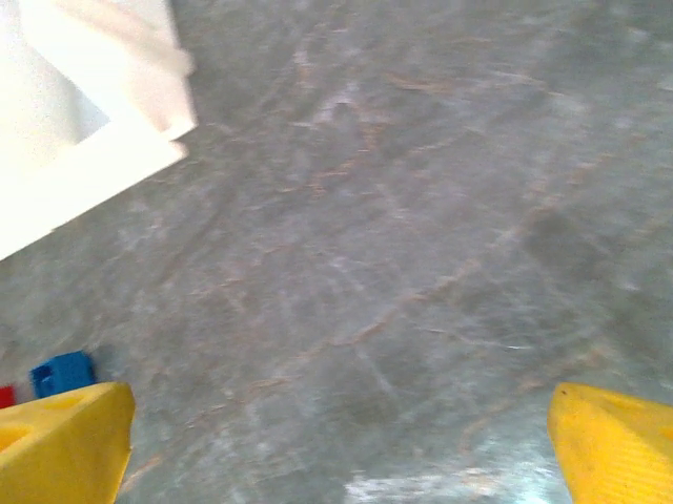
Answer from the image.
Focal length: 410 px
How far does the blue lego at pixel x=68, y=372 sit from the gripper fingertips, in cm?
Roughly 24.4 cm.
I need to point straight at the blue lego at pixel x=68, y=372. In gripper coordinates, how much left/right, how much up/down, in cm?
17.3 cm left and 11.2 cm down.
